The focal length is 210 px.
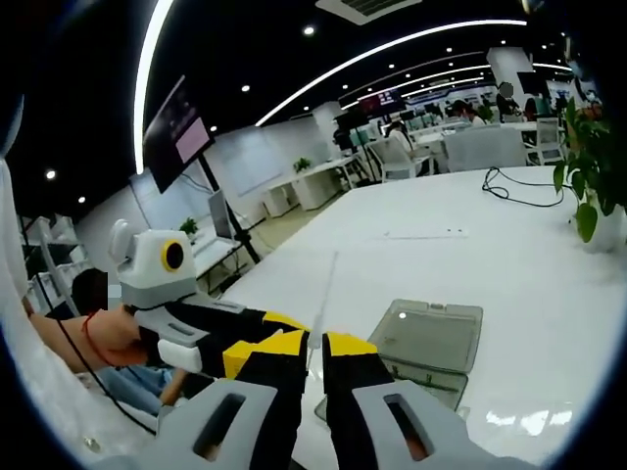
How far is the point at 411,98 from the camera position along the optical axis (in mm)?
4784

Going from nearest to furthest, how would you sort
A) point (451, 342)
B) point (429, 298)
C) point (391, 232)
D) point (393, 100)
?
1. point (451, 342)
2. point (429, 298)
3. point (391, 232)
4. point (393, 100)

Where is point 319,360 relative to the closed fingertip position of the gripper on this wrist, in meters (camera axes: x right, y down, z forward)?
(0.006, 0.150, 0.194)

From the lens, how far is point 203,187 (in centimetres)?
437.4

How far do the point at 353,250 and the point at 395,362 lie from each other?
16.49 inches

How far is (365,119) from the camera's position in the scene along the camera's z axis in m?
3.17

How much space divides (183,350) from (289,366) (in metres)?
0.08

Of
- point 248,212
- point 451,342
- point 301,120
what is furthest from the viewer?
point 301,120

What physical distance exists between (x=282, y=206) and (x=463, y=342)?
5.03 m

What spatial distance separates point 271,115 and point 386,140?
15.154 ft

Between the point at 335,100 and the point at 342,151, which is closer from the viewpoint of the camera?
the point at 342,151

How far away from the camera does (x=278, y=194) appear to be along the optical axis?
4.97 meters

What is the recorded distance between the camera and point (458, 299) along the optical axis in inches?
11.59

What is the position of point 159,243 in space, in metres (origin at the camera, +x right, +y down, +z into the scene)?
(-0.125, 0.003, 0.134)

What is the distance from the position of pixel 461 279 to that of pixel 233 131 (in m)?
5.96

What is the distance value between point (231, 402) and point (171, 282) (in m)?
0.14

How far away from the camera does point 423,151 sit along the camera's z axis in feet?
7.01

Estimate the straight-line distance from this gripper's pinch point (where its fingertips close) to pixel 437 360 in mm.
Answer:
201

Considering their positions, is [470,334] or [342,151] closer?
[470,334]

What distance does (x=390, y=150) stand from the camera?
6.084ft

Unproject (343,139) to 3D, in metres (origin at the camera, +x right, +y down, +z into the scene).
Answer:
(0.605, -2.083, 3.922)

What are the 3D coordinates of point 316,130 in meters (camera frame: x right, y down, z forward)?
(0.090, -3.616, 6.202)

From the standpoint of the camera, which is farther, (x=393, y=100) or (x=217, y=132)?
(x=217, y=132)

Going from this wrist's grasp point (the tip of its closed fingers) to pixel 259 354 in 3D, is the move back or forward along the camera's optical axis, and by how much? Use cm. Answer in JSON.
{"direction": "back", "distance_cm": 5.0}

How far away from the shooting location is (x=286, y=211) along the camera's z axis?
5.13 metres

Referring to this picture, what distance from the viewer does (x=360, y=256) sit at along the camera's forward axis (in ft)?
1.89

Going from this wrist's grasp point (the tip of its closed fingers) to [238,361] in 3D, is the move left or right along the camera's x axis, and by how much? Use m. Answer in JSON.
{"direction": "left", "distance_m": 0.046}
